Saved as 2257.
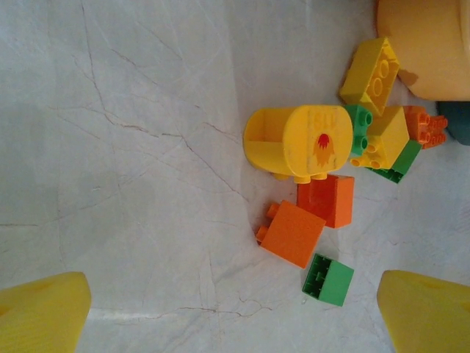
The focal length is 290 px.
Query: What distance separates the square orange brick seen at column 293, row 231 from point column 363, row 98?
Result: 10.9 cm
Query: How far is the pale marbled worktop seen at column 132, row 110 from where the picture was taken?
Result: 12.6 cm
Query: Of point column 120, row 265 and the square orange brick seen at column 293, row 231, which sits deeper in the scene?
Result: the square orange brick seen at column 293, row 231
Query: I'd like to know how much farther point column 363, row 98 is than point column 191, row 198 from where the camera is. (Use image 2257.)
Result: 5.3 cm
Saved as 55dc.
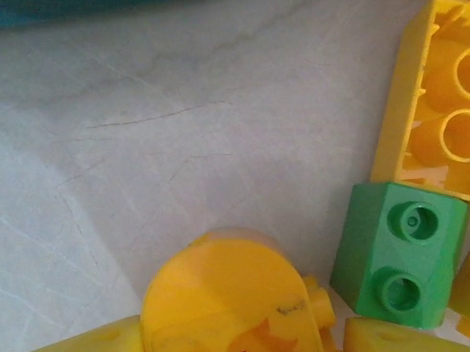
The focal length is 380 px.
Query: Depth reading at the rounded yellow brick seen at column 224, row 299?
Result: 7.9 cm
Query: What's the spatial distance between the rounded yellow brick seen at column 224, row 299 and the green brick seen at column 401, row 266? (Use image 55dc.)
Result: 4.0 cm
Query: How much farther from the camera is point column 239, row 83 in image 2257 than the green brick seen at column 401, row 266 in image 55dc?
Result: 7.7 cm
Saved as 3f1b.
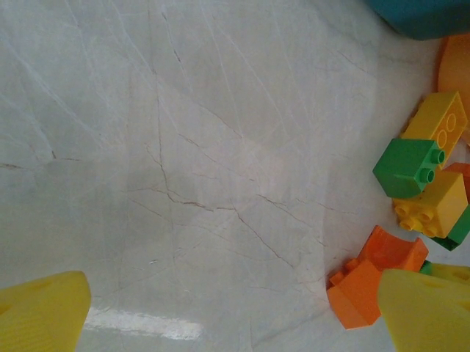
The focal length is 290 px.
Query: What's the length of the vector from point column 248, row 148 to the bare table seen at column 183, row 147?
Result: 3.5 cm
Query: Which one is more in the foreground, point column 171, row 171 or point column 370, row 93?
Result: point column 171, row 171
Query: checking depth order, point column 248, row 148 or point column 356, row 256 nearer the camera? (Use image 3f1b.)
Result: point column 248, row 148
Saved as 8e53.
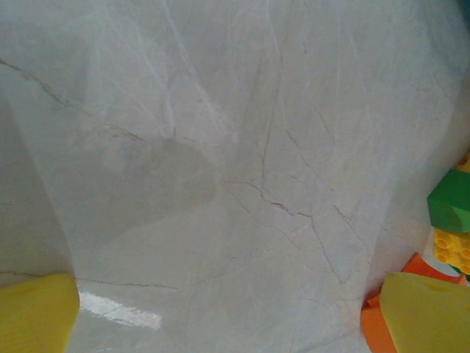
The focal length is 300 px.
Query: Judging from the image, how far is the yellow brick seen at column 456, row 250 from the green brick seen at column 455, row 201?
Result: 4.8 cm
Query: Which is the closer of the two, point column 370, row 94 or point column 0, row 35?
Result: point column 0, row 35
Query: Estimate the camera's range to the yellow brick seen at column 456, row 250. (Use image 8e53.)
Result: 22.3 cm
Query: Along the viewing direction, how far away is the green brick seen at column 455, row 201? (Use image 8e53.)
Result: 19.9 cm
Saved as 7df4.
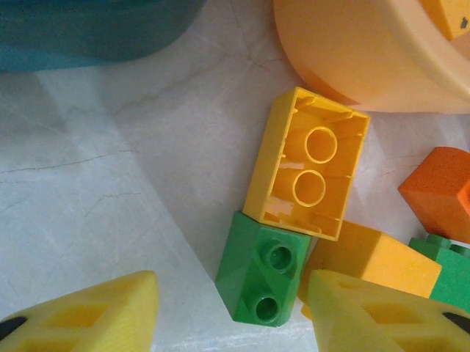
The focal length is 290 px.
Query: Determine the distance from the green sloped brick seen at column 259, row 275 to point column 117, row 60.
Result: 8.3 cm
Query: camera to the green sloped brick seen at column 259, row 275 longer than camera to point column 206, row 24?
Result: no
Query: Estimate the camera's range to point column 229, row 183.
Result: 11.7 cm
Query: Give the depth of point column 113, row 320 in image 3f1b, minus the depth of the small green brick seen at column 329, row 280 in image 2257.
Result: -9.1 cm
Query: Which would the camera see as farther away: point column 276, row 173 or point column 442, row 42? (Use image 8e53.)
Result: point column 442, row 42
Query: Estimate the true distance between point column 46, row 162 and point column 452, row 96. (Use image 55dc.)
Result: 11.7 cm
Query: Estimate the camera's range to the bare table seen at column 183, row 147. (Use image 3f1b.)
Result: 12.8 cm
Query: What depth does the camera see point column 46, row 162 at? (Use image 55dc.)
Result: 11.7 cm
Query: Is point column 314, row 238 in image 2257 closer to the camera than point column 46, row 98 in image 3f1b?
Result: no
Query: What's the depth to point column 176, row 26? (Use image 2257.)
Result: 13.3 cm
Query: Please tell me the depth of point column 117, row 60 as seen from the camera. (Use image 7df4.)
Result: 9.4 cm
